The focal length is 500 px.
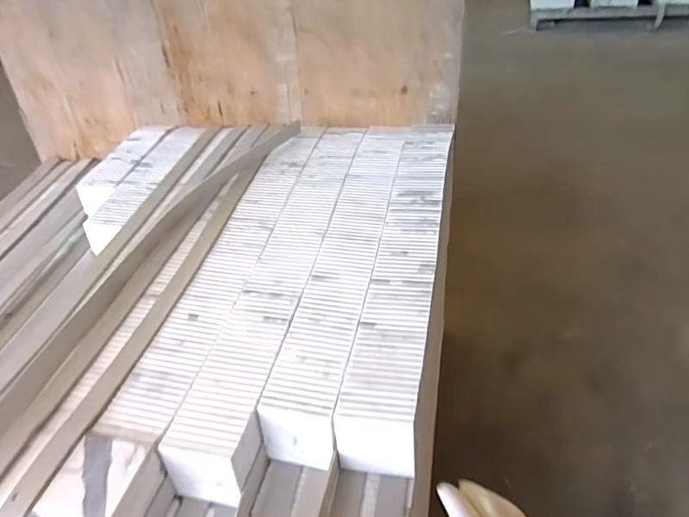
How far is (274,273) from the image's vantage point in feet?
2.84

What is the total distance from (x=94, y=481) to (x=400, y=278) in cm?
50.6

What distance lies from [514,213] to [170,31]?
153.9cm

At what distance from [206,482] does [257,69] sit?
97.7cm

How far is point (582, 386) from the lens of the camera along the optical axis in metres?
1.65

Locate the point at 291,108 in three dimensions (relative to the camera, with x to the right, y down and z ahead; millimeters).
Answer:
(-135, -383, 1270)

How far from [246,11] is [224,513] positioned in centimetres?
106.6

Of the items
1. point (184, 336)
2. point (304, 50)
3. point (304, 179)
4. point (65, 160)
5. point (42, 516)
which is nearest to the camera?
point (42, 516)

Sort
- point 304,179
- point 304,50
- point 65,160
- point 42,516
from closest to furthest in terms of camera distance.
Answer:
point 42,516 → point 304,179 → point 304,50 → point 65,160

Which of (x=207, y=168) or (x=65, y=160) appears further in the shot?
(x=65, y=160)

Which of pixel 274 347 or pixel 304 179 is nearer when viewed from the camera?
pixel 274 347

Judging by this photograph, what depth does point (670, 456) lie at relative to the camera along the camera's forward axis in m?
1.44

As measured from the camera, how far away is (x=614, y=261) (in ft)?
5.79

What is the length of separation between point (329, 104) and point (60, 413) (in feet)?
2.93

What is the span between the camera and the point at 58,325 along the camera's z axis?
32.43 inches

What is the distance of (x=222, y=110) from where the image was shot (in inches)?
52.03

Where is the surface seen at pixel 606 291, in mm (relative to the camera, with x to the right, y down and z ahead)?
(919, 116, 1745)

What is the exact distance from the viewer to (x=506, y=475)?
136.8 centimetres

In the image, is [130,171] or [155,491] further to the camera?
[130,171]

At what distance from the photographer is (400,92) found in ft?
3.96

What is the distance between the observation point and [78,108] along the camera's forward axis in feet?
4.62

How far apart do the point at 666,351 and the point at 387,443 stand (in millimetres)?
1319

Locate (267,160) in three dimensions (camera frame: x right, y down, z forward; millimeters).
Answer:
(-180, -228, 1163)
